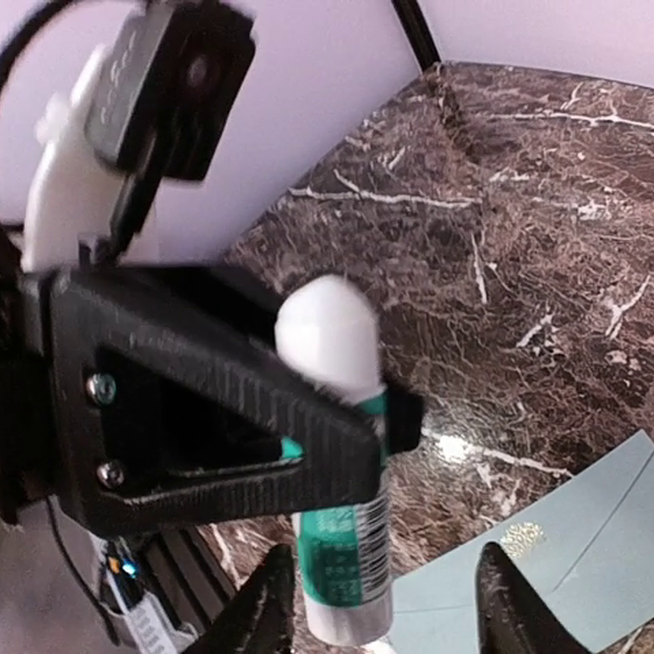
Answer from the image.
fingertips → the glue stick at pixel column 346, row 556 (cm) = 0.9
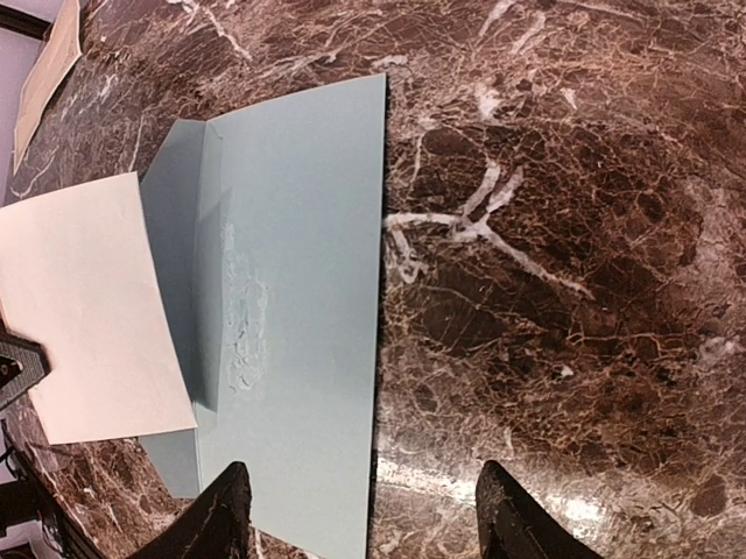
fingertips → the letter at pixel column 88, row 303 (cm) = 15.0
